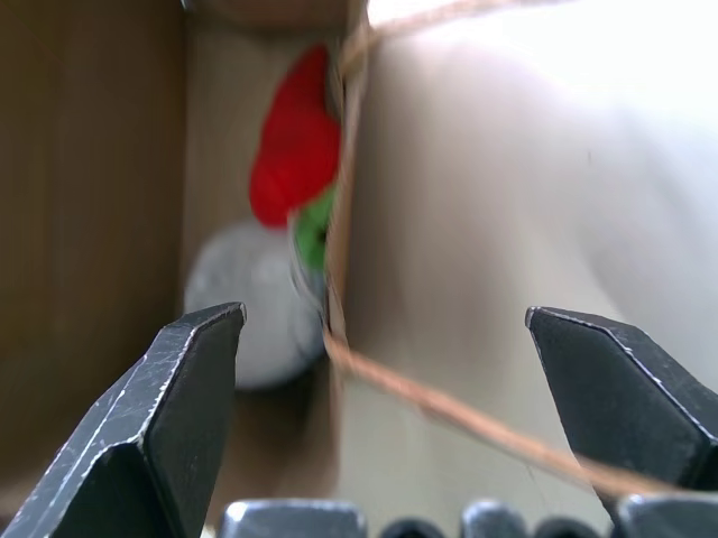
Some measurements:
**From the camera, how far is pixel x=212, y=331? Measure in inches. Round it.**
~3 in

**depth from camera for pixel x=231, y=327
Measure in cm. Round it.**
~9 cm

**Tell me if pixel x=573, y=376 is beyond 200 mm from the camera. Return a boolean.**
false

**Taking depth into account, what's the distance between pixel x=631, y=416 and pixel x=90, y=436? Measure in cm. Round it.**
~8 cm

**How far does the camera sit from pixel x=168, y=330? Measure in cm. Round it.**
~8 cm

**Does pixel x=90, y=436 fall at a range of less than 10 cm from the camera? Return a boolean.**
true

